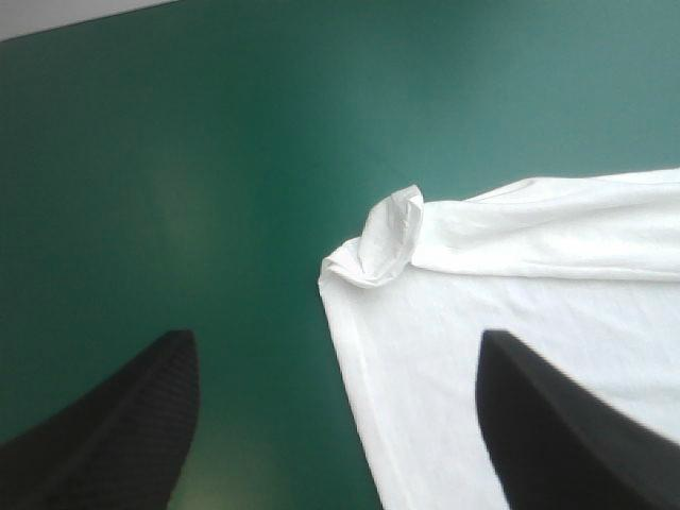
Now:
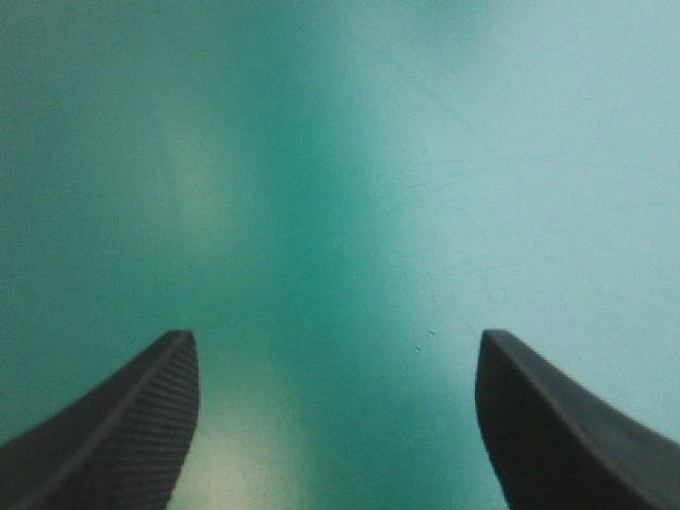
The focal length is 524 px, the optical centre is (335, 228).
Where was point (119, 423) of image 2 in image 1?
on the gripper
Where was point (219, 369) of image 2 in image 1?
[212, 471]
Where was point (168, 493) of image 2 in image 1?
on the gripper
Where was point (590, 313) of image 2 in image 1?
hidden
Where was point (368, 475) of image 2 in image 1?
out of view
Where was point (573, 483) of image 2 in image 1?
on the gripper
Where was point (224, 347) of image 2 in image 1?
[218, 449]
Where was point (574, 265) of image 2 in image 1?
hidden
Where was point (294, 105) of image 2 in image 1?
[294, 203]
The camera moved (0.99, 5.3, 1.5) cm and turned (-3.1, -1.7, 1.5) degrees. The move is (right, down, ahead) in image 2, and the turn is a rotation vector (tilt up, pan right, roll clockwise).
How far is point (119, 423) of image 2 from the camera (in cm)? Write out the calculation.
In image 1: it moves with the camera, so can't triangulate
Depth by eye ≈ 8.1 cm
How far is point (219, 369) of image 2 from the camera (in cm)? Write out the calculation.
In image 1: (212, 471)
Lens distortion: small
With the camera's turn undone = (212, 471) rotated by (3.1, 1.7, -1.5) degrees = (237, 439)
Disparity in y = 439 - 369 = 70 px
Pixels from centre = 439 - 228 = 211 px
Depth = (focal length * move down - pixels from centre * move ahead) / disparity = (524 * 5.3 - 211 * 1.5) / 70 = (2777.2 - 316.5) / 70 = 2460.7 / 70 = 35.2 cm
